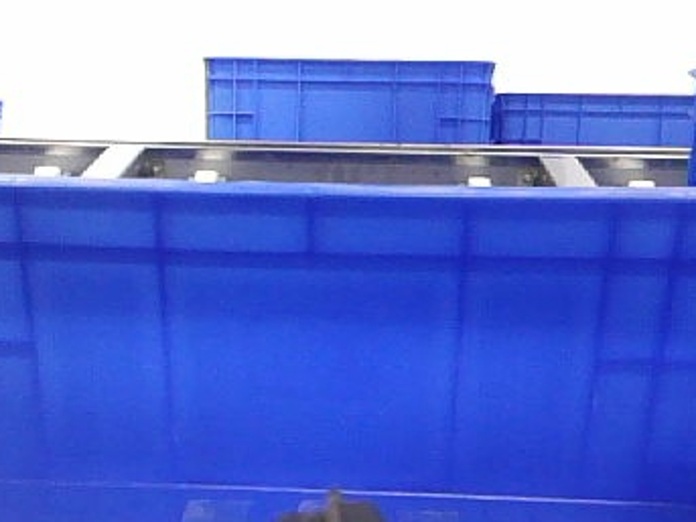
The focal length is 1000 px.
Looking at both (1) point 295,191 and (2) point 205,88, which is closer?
(1) point 295,191

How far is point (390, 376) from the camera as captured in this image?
0.48 m

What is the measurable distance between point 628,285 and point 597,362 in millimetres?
40

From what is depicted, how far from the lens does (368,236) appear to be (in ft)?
1.49

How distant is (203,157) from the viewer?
1.13 meters

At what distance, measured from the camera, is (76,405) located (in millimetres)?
485

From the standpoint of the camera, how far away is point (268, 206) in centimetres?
44.9

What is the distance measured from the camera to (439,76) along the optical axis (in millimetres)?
1515

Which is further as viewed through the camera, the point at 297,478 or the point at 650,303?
the point at 297,478

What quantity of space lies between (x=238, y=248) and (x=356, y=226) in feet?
0.18

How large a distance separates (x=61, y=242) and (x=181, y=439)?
4.50 inches

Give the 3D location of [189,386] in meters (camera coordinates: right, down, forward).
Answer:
(-0.077, 0.061, 0.481)

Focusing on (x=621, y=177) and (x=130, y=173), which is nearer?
(x=130, y=173)

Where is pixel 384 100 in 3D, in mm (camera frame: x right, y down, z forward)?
(54, -240, 1520)

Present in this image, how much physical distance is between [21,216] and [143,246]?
0.06m

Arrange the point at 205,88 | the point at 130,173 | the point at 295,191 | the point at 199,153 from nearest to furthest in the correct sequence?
the point at 295,191 → the point at 130,173 → the point at 199,153 → the point at 205,88

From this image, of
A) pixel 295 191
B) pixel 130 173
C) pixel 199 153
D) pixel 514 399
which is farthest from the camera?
pixel 199 153

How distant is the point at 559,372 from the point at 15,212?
0.866 ft

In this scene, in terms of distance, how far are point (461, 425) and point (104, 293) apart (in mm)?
183

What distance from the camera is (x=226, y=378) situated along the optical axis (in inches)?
18.87

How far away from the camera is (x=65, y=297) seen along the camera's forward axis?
0.47 meters

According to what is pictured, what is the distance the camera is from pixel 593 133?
1.87 m

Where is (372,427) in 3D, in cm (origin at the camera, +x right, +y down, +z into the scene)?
(1.2, 8.2, 48.8)
